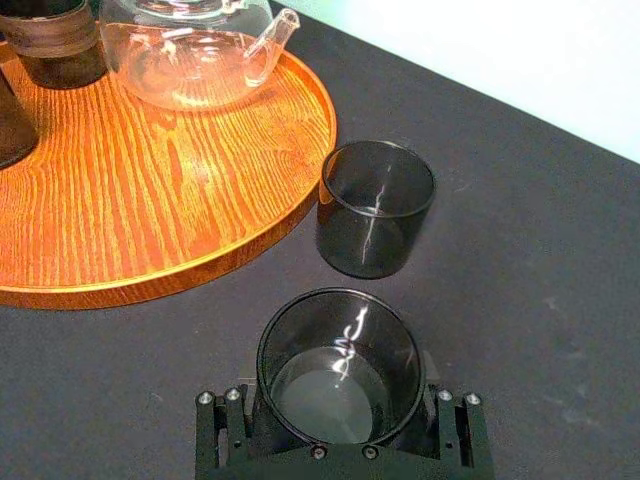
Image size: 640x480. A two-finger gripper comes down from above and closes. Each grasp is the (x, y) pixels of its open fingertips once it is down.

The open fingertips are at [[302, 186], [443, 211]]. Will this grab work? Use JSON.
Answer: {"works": true}

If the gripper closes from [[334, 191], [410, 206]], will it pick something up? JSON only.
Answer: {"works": false, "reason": "too_narrow"}

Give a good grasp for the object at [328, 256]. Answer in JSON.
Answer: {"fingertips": [[302, 190], [440, 224]]}

